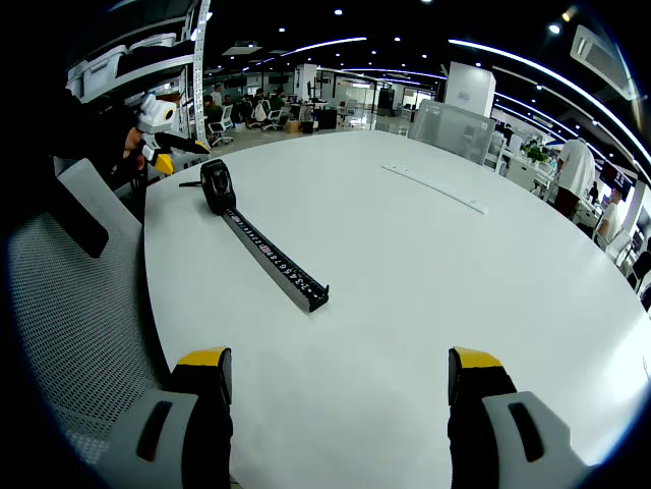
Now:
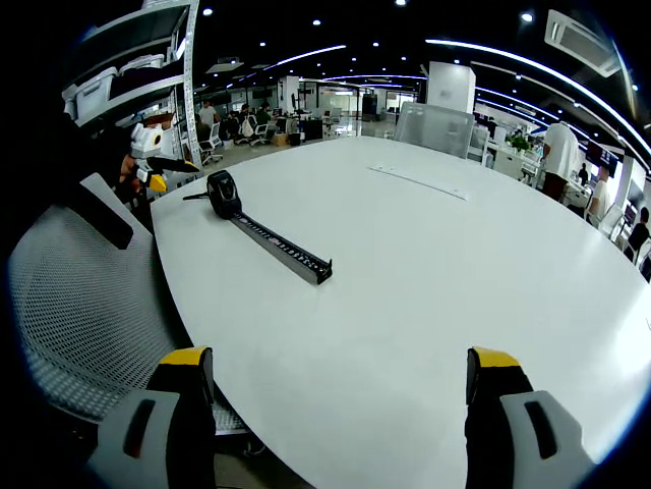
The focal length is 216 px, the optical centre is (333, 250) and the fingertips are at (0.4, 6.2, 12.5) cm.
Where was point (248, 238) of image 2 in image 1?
[239, 242]
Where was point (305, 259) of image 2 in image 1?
[298, 278]
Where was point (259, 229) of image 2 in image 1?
[251, 232]
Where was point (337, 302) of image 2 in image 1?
[331, 321]
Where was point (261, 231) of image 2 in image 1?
[253, 235]
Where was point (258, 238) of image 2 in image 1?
[249, 244]
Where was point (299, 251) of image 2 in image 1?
[292, 266]
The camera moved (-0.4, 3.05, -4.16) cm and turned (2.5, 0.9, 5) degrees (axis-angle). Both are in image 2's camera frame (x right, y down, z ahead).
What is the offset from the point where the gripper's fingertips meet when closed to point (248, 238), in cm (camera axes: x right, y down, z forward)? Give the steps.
Same point in image 1: (239, 242)
Lens distortion: small
With the camera's turn undone = (239, 242) rotated by (-2.5, -0.9, -5) degrees = (235, 260)
Disparity in y = 260 - 238 = 22 px
Pixels from centre = 260 - 250 = 10 px
Depth = (focal length · move down - pixels from centre · move ahead) / disparity = (216 · 3.05 - 10 · (-4.16)) / 22 = (658.8 - (-41.6)) / 22 = 700.4 / 22 = 31.8 cm
Right of the camera ≈ -13.3 cm
Down from the camera ≈ -1.8 cm
From the fingertips = (right, down, depth) - fingertips = (-13.3, -1.8, 31.8) - (0.4, 6.2, 12.5) = (-13.7, -8.0, 19.3) cm
Would the fingertips close on that exact spot? no
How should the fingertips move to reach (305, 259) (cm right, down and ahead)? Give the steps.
Same point in image 1: (298, 278)
Lens distortion: small
With the camera's turn undone = (298, 278) rotated by (-2.5, -0.9, -5) degrees = (297, 291)
Disparity in y = 291 - 259 = 32 px
Pixels from centre = 291 - 250 = 41 px
Depth = (focal length · move down - pixels from centre · move ahead) / disparity = (216 · 3.05 - 41 · (-4.16)) / 32 = (658.8 - (-170.56)) / 32 = 829.36 / 32 = 25.9 cm
Right of the camera = (x - centre x) · depth / focal length = (305 - 333) · 25.9 / 216 = -3.4 cm
Down from the camera = (y - centre y) · depth / focal length = (259 - 250) · 25.9 / 216 = 1.1 cm
From the fingertips = (right, down, depth) - fingertips = (-3.4, 1.1, 25.9) - (0.4, 6.2, 12.5) = (-3.8, -5.1, 13.4) cm
Would the fingertips close on that exact spot? no
